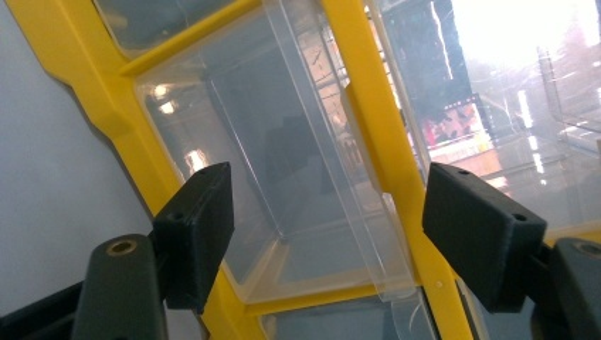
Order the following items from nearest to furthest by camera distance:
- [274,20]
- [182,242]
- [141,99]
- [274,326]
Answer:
[182,242]
[274,20]
[141,99]
[274,326]

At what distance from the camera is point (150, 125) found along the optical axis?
0.422 feet

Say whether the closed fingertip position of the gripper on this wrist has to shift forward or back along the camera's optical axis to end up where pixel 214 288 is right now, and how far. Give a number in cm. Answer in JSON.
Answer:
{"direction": "forward", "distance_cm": 2.7}

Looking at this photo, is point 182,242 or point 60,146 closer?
point 182,242

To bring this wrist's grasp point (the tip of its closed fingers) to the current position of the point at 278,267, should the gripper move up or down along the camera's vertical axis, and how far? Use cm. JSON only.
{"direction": "down", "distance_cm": 3.7}

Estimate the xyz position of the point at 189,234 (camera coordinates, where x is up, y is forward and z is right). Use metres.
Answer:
(-0.014, 0.069, -0.025)

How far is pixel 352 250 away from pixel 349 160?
0.04m

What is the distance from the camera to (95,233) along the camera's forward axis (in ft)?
0.39

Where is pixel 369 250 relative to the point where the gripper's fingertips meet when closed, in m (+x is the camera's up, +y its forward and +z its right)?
(-0.022, 0.003, 0.017)

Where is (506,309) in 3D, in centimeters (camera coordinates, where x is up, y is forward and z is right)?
(-3.2, 7.0, 4.8)

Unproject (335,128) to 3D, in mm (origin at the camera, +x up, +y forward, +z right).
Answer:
(15, 113, 13)

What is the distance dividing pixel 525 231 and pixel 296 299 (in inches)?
3.90

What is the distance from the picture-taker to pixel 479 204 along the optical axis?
7.4 cm

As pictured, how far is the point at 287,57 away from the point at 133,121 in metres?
0.07

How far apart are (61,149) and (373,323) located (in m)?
0.15

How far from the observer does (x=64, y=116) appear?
122mm

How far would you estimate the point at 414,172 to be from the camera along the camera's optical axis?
10.9cm

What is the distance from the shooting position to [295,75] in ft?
0.36

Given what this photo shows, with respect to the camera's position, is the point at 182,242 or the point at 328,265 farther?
the point at 328,265

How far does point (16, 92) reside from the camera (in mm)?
109

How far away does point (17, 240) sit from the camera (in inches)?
3.80

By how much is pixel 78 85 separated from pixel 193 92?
4.2 centimetres

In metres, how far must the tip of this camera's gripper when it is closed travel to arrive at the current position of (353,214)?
0.01

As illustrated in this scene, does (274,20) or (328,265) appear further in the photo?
(328,265)

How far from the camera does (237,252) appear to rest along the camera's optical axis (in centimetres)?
14.6

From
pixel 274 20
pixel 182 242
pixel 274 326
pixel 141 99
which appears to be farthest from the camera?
pixel 274 326

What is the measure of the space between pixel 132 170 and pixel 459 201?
4.88 inches
